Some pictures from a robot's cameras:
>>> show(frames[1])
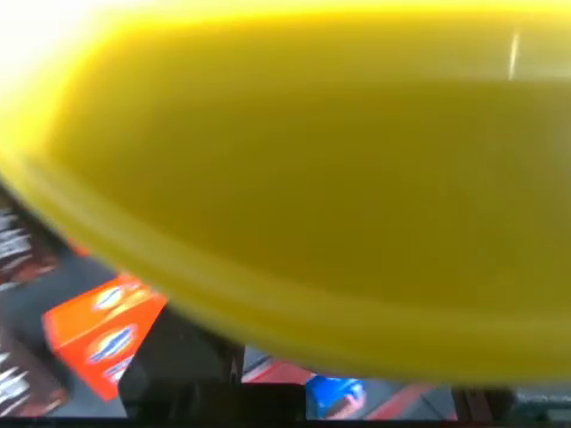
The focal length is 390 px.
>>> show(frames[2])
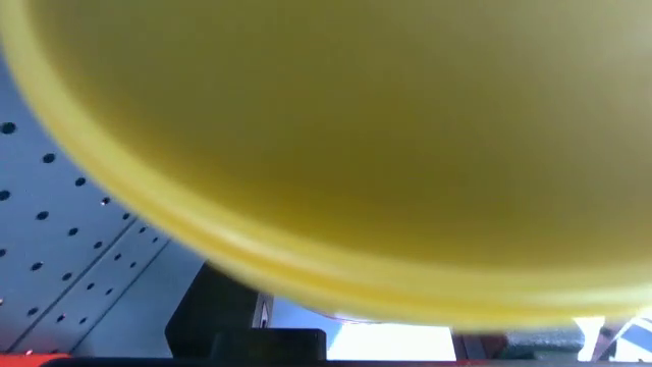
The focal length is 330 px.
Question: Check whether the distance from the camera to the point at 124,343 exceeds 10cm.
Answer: Yes.

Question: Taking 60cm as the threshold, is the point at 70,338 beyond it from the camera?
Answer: No.

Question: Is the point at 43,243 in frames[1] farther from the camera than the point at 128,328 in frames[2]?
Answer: Yes.

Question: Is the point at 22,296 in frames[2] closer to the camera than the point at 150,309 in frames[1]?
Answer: Yes.

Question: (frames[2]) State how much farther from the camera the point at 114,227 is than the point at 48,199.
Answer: 5.1cm.

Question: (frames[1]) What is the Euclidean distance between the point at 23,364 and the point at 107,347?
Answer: 6.3cm.

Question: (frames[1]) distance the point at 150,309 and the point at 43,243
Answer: 21.8cm.

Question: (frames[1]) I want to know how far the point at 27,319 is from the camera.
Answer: 43.6cm.

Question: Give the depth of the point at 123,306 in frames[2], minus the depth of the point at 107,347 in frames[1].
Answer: -6.0cm.

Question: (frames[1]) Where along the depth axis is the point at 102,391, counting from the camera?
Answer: 35.3cm.

